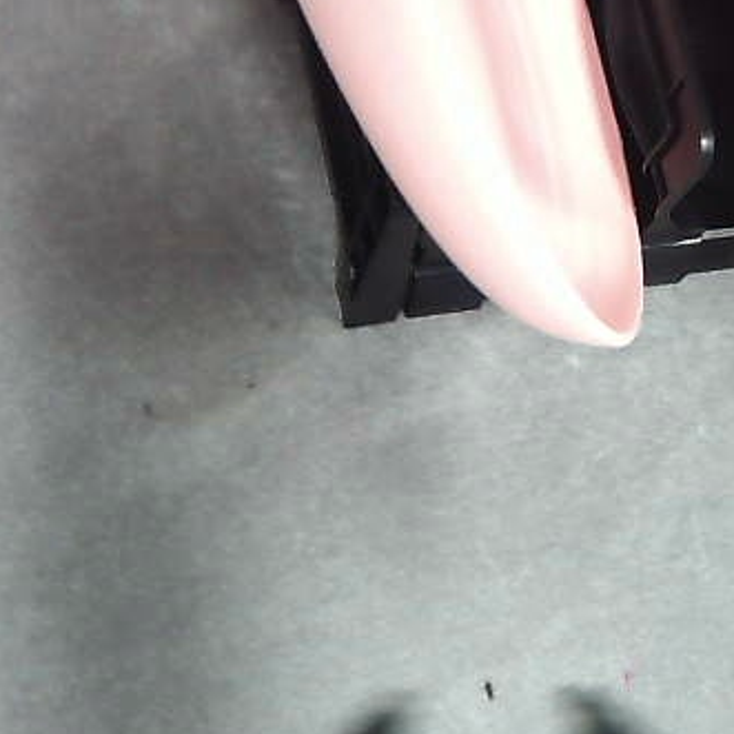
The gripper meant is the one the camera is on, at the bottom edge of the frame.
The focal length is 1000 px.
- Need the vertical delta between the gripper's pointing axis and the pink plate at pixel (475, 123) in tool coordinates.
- Approximately 68 millimetres up.
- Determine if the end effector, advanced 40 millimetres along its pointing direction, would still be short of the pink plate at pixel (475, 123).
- yes
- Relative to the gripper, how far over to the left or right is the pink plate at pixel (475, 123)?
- Estimate: 4 millimetres left.
